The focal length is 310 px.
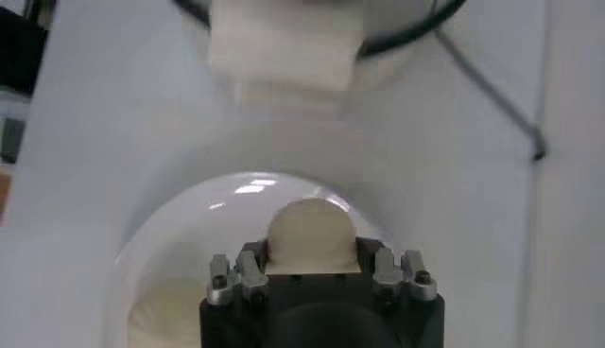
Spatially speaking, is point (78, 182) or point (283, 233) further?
point (78, 182)

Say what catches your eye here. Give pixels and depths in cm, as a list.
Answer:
- bun (311, 234): 23.2 cm

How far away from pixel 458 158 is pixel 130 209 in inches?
15.32

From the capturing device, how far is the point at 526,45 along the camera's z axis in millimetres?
401

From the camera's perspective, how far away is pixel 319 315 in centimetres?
13.5

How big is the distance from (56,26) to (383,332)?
0.461m

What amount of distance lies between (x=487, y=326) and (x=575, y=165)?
0.229 meters

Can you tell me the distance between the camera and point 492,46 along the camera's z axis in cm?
39.7

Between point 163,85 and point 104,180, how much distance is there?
0.414 ft

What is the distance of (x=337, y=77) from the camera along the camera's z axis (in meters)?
0.175

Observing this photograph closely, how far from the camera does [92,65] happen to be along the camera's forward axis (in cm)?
35.7

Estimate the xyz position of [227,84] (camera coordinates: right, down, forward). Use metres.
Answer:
(-0.092, -0.112, 0.367)

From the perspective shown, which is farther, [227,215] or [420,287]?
[227,215]

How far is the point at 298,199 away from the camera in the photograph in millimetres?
338

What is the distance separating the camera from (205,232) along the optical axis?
1.098 feet

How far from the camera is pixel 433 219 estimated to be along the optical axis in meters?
0.370

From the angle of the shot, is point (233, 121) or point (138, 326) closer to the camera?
point (138, 326)

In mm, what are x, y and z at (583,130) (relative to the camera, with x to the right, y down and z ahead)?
(356, -62, 393)
